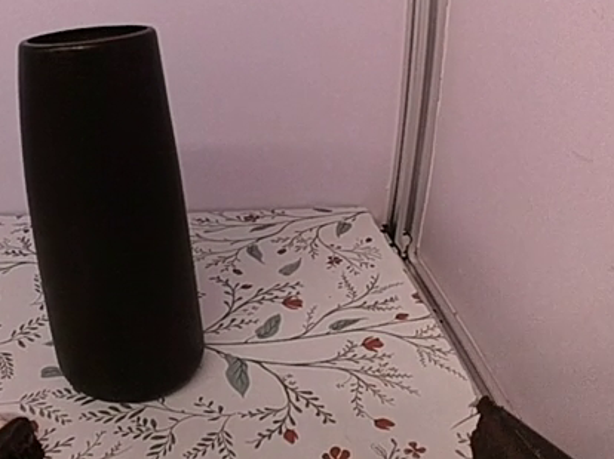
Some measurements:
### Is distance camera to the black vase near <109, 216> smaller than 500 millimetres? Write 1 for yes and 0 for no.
1

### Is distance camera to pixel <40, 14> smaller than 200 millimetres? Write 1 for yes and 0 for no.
0

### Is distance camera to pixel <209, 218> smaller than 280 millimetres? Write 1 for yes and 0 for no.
0

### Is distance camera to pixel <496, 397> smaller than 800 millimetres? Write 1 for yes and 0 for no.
1

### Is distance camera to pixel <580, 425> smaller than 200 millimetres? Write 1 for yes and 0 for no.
0

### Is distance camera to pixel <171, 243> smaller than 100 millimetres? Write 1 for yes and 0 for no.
0

